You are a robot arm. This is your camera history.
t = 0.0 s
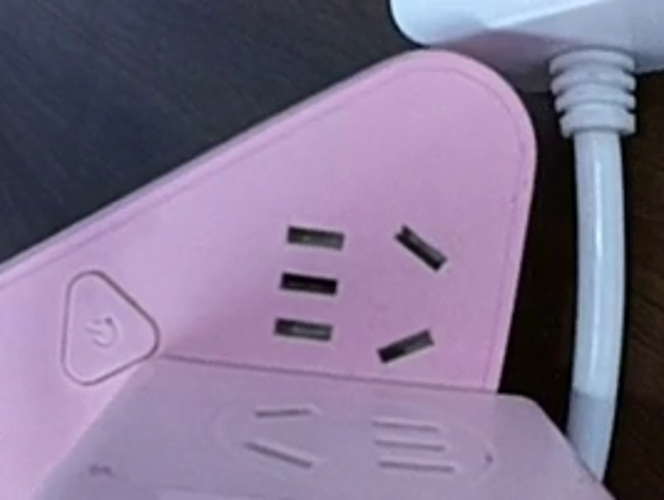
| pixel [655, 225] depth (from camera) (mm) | 126 |
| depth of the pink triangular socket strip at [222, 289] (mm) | 112 |
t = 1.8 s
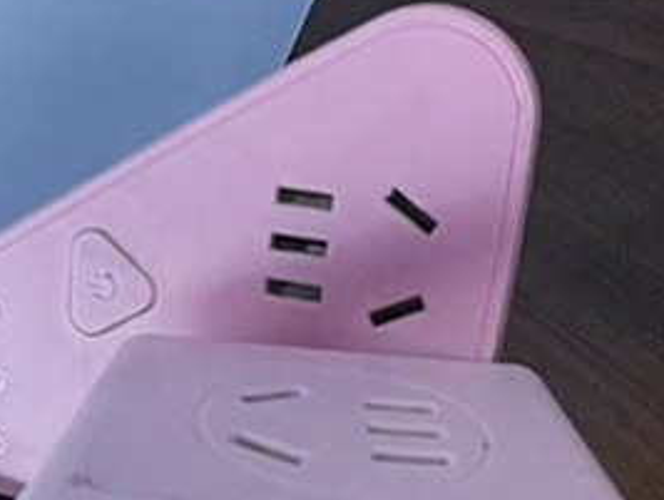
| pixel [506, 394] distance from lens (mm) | 98 |
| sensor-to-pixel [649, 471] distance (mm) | 227 |
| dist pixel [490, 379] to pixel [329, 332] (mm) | 24 |
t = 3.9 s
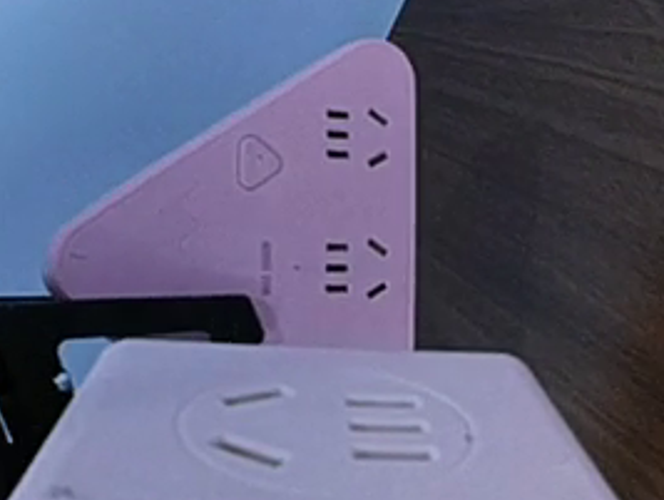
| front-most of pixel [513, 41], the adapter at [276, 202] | adapter at [276, 202] |
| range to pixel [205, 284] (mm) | 241 |
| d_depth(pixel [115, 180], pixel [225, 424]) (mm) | 398 |
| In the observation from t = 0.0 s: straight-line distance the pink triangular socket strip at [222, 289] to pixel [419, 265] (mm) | 26 |
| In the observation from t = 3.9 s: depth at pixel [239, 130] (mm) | 247 |
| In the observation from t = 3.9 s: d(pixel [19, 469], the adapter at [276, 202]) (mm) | 108 |
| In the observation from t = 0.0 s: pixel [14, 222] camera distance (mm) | 294 |
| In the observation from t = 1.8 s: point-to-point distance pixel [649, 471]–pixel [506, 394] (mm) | 155 |
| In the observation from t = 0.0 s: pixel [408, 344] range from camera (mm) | 114 |
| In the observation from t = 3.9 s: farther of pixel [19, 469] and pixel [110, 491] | pixel [19, 469] |
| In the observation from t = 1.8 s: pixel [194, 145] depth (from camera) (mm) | 110 |
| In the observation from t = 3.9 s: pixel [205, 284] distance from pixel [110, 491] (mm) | 174 |
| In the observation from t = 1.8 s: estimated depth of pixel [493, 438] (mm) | 86 |
